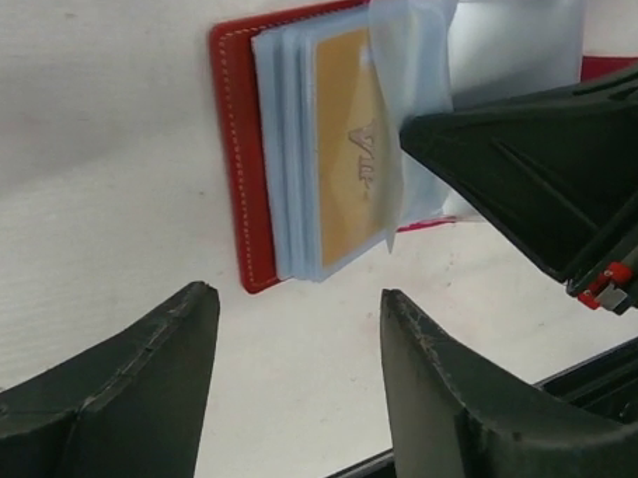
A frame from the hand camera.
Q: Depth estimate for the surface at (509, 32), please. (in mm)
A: 235 millimeters
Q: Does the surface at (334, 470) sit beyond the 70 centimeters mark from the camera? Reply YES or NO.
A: NO
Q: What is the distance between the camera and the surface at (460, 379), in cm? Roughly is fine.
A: 9 centimeters
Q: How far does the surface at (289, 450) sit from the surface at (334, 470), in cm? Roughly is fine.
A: 4 centimeters
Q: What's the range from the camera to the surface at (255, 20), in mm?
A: 193 millimeters
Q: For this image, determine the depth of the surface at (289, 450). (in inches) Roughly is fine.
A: 12 inches
